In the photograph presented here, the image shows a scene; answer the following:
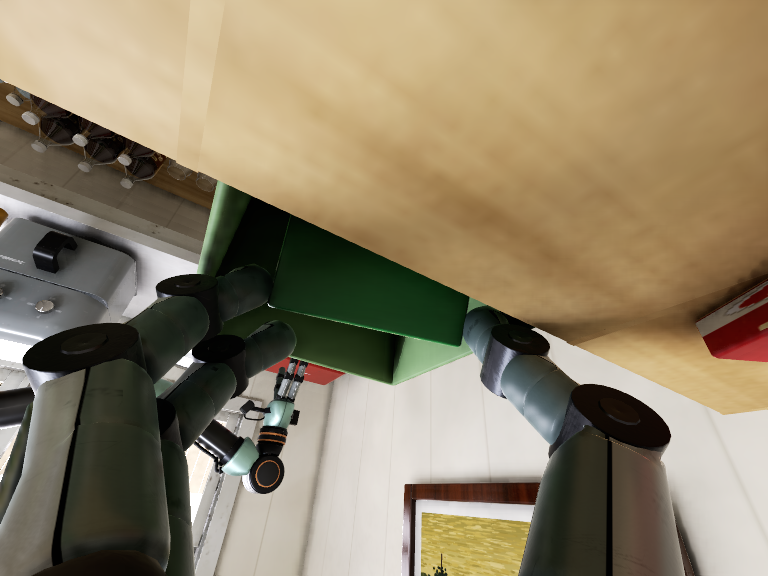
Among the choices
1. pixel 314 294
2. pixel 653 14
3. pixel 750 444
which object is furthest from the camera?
pixel 750 444

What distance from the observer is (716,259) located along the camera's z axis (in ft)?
0.245

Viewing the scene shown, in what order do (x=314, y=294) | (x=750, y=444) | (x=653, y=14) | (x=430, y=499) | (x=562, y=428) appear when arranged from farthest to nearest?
(x=430, y=499) > (x=750, y=444) > (x=314, y=294) > (x=562, y=428) > (x=653, y=14)

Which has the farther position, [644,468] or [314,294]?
[314,294]

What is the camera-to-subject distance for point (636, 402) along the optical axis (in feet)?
0.262

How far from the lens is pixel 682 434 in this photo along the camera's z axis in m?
0.459

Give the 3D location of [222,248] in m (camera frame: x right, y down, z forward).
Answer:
(-0.069, -0.017, 0.138)

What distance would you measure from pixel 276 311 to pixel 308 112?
0.447ft

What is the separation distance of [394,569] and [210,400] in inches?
40.22

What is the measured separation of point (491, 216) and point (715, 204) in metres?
0.042

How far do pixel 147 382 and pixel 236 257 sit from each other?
0.124 metres

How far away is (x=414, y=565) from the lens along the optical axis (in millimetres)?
767

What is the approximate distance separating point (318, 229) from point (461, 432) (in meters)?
0.816

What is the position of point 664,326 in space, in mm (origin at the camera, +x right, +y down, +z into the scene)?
(87, 12, 100)

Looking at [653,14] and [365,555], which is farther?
[365,555]

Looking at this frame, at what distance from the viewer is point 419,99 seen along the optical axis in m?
0.051

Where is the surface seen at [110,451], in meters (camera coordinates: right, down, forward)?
(-0.038, 0.023, 0.045)

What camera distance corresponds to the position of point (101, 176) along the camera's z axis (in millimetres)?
1498

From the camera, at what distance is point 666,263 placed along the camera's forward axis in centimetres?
7.7

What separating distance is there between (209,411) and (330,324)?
0.101 metres

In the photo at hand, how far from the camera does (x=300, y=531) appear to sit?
129.4 cm

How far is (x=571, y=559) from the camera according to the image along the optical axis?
4.7 centimetres

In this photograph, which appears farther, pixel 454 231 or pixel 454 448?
pixel 454 448
